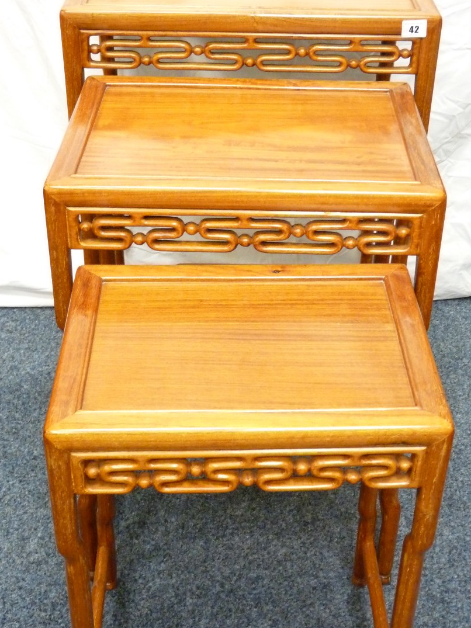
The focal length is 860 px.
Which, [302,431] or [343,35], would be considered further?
[343,35]

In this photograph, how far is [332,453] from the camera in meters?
0.82

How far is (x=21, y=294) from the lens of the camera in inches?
71.9

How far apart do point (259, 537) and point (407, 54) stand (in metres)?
0.76

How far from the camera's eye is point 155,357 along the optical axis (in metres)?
0.89

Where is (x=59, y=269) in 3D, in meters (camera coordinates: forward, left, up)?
(1.08, 0.22, 0.06)

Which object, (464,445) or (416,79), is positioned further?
(464,445)

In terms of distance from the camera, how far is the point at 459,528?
1353mm

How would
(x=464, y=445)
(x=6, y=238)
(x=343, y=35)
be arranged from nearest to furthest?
(x=343, y=35), (x=464, y=445), (x=6, y=238)

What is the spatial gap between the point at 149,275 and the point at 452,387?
83 cm

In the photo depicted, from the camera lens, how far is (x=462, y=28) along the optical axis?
60.2 inches

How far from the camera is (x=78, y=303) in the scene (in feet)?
3.17

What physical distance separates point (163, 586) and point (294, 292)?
545 millimetres

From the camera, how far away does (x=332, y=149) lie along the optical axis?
1.10 m

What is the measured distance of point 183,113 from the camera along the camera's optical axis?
3.87 ft

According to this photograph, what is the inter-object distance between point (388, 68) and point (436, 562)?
75 centimetres

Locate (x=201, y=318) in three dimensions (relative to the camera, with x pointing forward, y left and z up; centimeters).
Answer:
(95, 4, -1)

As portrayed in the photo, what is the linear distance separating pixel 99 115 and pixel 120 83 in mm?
96

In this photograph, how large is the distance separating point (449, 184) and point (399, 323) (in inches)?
33.7

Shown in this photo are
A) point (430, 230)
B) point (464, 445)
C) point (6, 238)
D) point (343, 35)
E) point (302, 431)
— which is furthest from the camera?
point (6, 238)

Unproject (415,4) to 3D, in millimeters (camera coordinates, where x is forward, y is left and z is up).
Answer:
(1224, -259, 444)

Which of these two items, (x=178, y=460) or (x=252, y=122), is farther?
(x=252, y=122)

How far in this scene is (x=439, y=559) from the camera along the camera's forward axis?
1307mm
